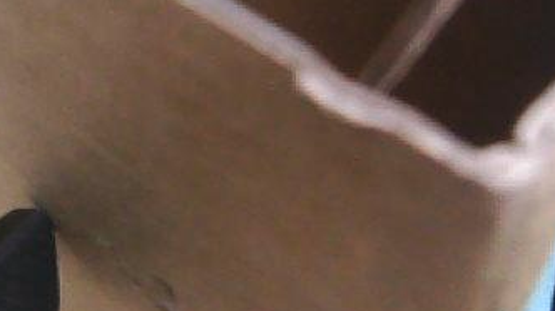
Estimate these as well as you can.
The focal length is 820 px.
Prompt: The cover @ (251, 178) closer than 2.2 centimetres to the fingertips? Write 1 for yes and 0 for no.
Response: 0

